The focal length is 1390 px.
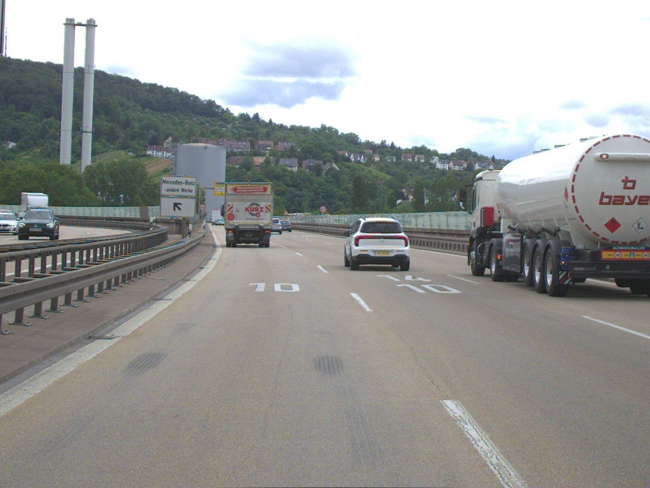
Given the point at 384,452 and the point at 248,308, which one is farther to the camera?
the point at 248,308

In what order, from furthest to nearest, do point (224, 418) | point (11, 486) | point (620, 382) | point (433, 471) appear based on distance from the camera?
point (620, 382), point (224, 418), point (433, 471), point (11, 486)

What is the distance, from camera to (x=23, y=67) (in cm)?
1604

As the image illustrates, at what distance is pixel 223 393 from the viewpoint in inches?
499

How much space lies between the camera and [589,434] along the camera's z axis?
10.4m

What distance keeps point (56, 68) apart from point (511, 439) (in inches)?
319

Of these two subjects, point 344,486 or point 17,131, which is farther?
point 17,131

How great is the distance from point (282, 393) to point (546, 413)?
2.50 meters

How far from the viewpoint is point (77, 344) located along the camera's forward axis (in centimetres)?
1671

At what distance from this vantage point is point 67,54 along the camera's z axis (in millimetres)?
16070

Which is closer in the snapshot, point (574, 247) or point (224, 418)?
point (224, 418)

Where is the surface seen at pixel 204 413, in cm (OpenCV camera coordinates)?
(-97, 137, 1129)

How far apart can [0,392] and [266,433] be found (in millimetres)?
3159

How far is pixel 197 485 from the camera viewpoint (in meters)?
8.19

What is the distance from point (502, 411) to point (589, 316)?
1281cm

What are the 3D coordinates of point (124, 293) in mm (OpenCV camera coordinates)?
(-3812, 939, 26516)

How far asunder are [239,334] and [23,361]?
528 cm

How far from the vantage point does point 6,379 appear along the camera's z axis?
1287 cm

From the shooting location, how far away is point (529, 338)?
19071 millimetres

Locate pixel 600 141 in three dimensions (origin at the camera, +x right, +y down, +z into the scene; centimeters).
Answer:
(595, -220, 3011)

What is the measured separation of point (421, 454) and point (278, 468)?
1107 mm

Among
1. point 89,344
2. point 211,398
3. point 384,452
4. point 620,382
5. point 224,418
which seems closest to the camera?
point 384,452

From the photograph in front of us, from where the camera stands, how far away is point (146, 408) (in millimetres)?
11599
